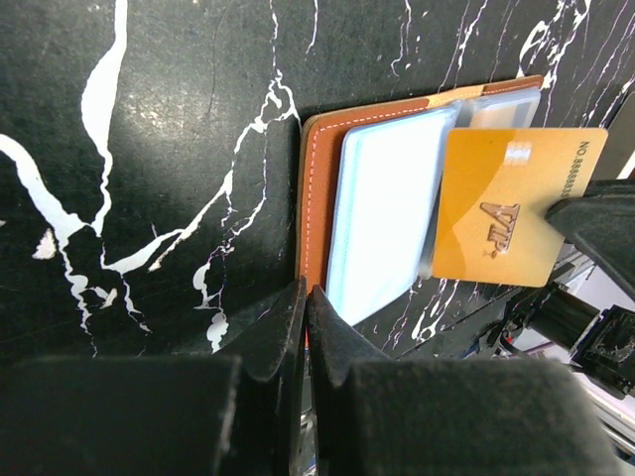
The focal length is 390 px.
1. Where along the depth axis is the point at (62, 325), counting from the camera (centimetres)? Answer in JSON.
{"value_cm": 10.2}
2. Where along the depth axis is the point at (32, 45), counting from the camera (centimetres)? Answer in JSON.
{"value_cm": 7.1}
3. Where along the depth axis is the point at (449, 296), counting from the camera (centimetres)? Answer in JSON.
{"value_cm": 28.6}
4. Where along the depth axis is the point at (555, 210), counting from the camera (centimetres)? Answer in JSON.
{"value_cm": 15.6}
